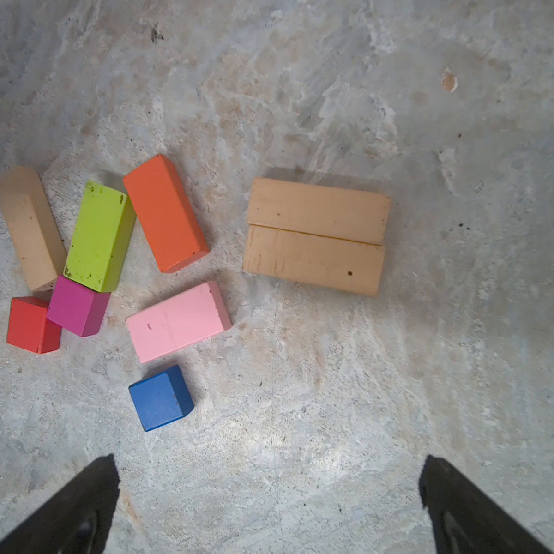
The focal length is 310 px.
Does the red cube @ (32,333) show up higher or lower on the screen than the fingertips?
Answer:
The red cube @ (32,333) is higher in the photo.
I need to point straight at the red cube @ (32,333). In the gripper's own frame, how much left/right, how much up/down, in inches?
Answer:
To line the gripper up with the red cube @ (32,333) in its own frame, it should move 6.2 inches to the left and 1.0 inches down.
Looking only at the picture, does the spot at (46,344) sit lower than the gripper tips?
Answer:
No.
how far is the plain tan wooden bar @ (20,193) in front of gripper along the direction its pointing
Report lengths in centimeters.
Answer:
Estimated 15.4 centimeters.
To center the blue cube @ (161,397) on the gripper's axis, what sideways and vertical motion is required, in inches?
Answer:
To center the blue cube @ (161,397) on the tool axis, the gripper moves 2.5 inches to the left and 1.9 inches down.
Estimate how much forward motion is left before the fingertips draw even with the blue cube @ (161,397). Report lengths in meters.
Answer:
0.085 meters along the approach axis.
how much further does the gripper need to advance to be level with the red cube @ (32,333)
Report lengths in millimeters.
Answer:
About 118 millimeters along the axis.
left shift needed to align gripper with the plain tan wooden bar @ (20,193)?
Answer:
yes
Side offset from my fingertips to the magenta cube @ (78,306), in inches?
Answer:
That's 4.7 inches to the left.
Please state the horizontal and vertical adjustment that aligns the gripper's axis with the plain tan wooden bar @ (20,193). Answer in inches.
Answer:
Move the gripper 6.4 inches to the left and 2.1 inches up.
